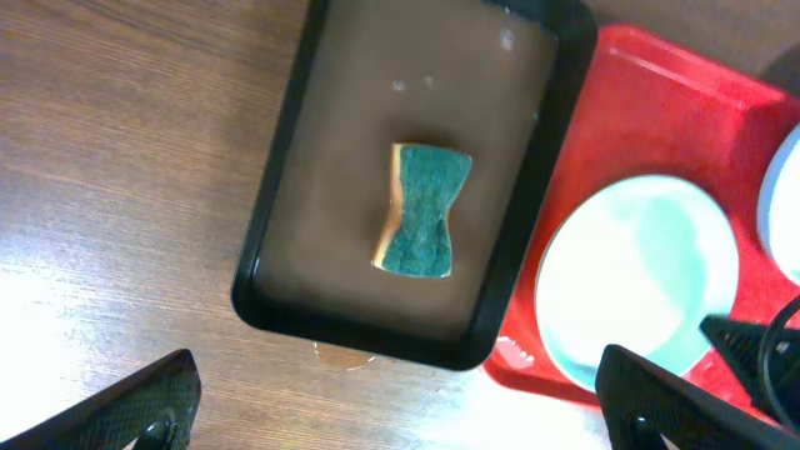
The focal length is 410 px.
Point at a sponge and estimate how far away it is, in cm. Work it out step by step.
Pixel: (431, 169)
Edge pixels: (410, 277), (434, 146)
Size in pixels = sqrt((434 - 410)**2 + (277 - 146)**2) = 133 px
Real size ~ 9.1 cm
Distance = focal length * real size / size in pixels = 410 * 9.1 / 133 = 28.1 cm
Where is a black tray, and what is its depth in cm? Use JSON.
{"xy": [454, 350], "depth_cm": 32.5}
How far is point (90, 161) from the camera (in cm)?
26.5
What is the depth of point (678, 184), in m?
0.34
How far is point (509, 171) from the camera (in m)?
0.32
